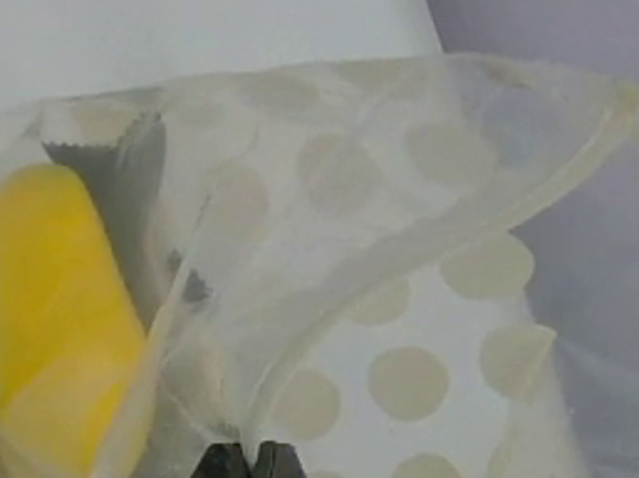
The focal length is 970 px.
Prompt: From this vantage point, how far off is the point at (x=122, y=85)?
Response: Roughly 48.5 cm

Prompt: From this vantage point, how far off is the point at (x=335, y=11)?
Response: Roughly 68.9 cm

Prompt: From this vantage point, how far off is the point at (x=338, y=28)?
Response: Roughly 68.2 cm

